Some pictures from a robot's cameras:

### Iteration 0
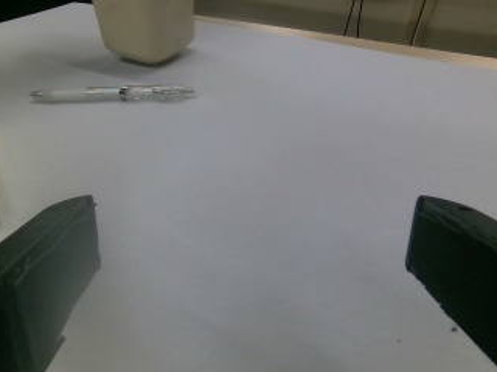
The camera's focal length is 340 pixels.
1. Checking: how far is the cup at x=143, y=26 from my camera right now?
0.30m.

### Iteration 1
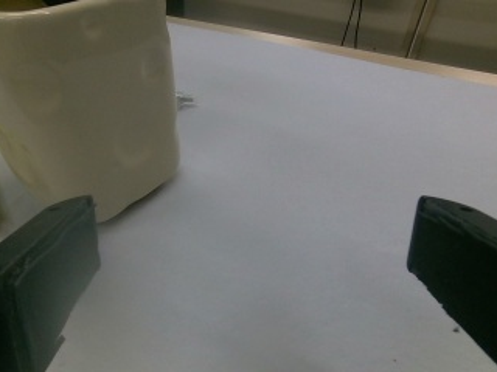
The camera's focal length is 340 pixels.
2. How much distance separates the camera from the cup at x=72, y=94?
0.13m.

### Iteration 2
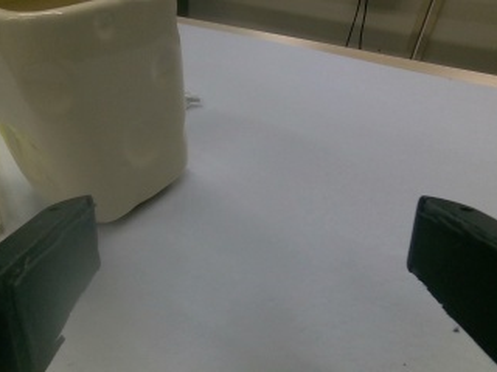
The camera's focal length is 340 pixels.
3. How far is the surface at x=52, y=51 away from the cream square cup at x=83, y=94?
0.02m.
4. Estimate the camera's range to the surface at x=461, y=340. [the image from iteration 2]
0.14m.
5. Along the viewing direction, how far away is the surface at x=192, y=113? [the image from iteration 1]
0.28m.

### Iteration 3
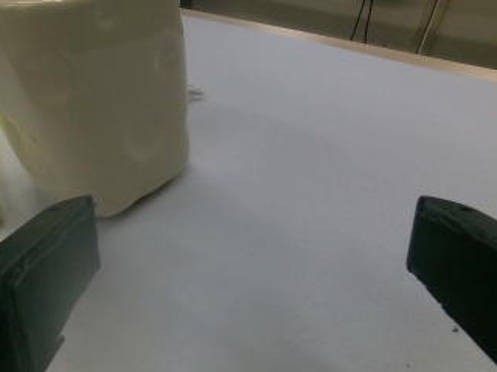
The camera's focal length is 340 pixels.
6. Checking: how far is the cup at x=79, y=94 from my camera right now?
0.12m.
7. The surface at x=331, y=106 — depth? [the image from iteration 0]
0.28m.
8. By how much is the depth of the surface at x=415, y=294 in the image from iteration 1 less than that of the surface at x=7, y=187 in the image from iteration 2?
0.04m.
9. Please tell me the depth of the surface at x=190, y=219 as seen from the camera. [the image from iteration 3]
0.18m.
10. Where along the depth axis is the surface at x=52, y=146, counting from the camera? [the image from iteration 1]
0.14m.
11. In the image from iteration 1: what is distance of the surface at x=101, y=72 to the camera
0.13m.
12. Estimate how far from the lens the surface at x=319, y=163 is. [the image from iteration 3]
0.23m.
